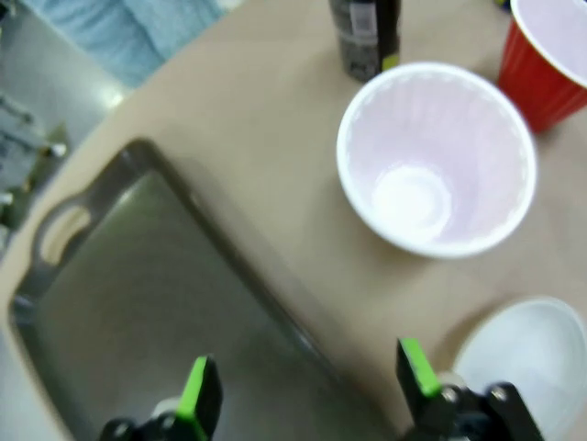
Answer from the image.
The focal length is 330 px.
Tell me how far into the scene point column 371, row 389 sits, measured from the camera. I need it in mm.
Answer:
About 222 millimeters
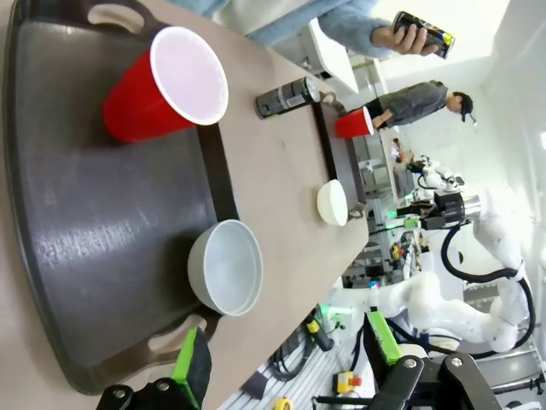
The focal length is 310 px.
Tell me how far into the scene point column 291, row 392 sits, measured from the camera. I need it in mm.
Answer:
About 790 millimeters
